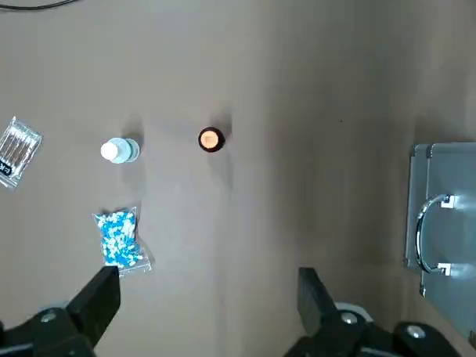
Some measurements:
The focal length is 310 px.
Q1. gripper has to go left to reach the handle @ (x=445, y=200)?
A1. No

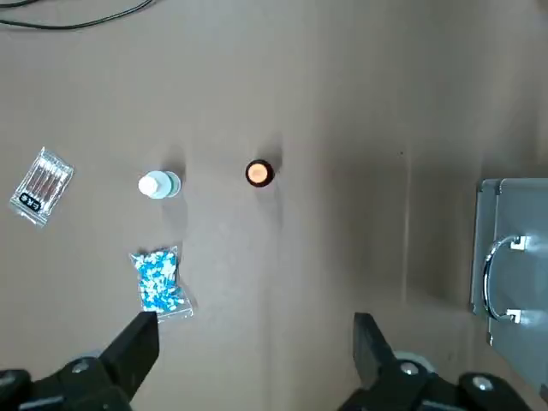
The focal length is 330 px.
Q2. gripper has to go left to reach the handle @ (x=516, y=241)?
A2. No

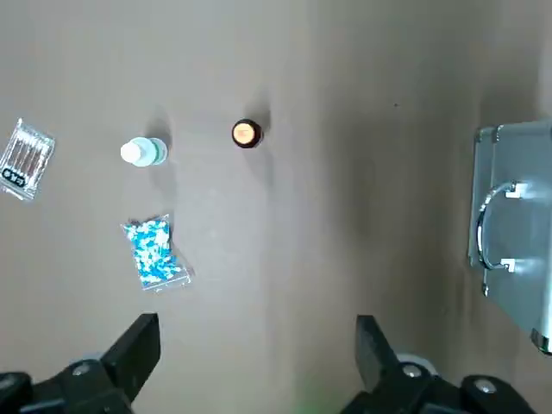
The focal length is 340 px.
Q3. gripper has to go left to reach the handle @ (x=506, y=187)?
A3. No

